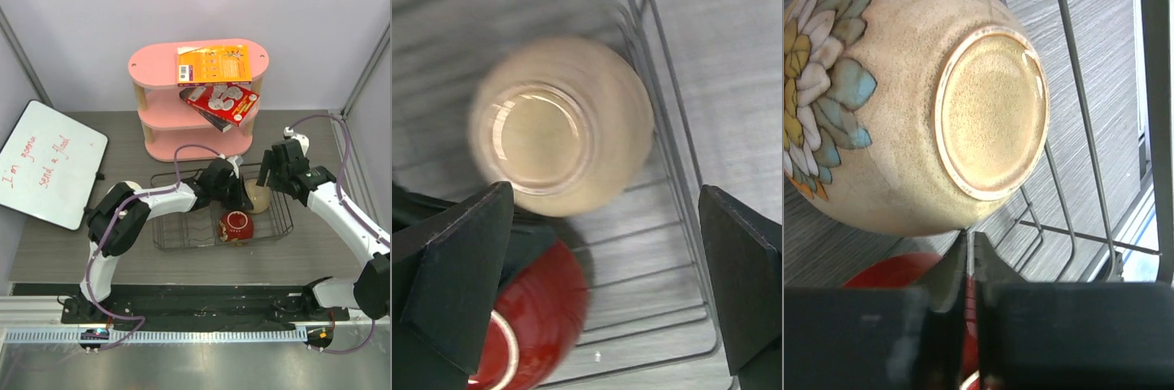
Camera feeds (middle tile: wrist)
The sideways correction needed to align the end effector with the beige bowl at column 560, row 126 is 2.3 cm to the left.
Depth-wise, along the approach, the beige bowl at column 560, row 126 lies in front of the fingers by 5.8 cm.
